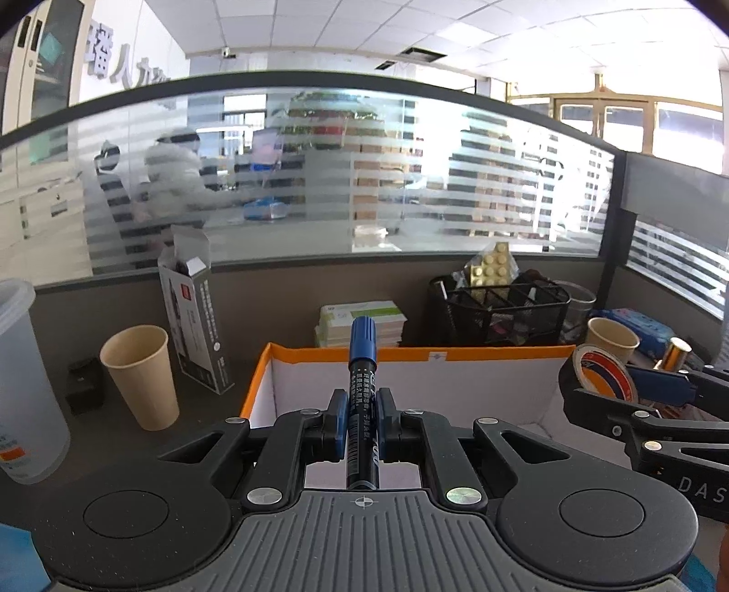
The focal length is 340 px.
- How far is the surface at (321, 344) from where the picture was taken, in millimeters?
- 395 mm
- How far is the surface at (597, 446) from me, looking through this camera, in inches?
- 9.1 in
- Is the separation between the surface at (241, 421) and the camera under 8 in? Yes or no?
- yes
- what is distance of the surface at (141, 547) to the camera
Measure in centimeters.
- 3.9 cm
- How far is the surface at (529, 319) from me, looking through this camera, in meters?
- 0.387 m
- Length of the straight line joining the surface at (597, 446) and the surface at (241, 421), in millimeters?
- 289 mm
